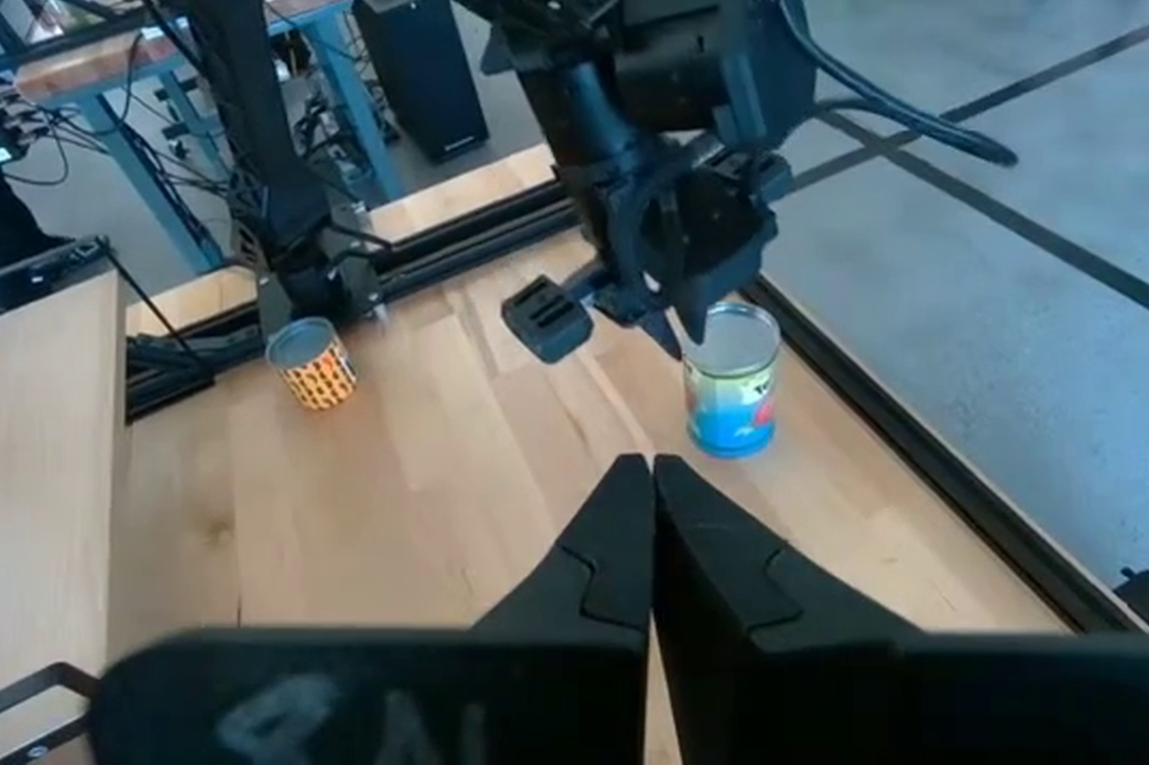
A mislabeled point sits on the orange-labelled can at 305,354 although it was supposed to mark the blue-labelled can at 734,361. Is the mistake an offset to the right or left?
left
After an up-down flip of the picture, where would the orange-labelled can at 305,354 sit relative to the blue-labelled can at 734,361: right or left?
left
